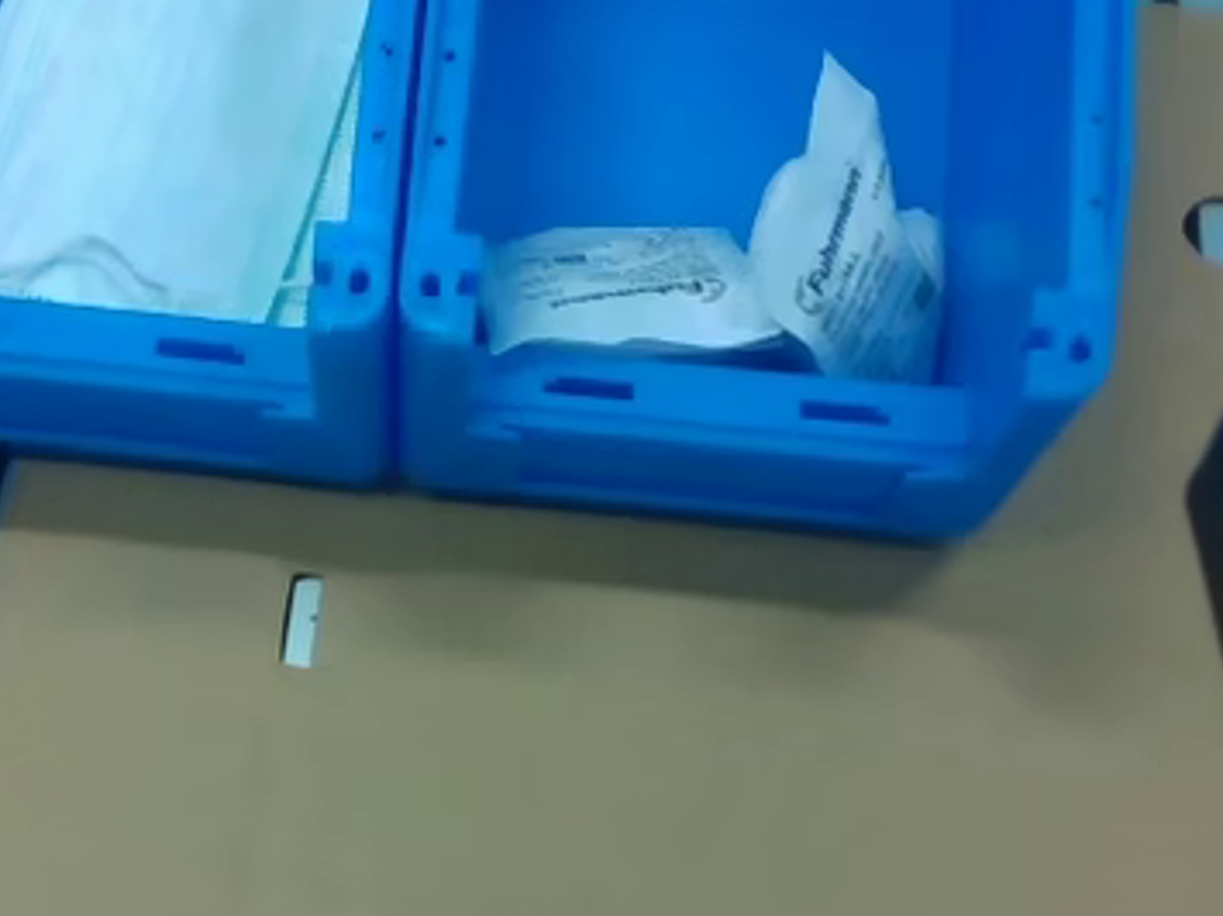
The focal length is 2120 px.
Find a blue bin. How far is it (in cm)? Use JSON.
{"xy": [628, 49], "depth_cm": 60.0}
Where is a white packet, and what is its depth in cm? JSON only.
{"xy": [849, 266], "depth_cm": 51.3}
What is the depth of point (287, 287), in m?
0.554
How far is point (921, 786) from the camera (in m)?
0.519
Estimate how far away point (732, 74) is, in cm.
59.7
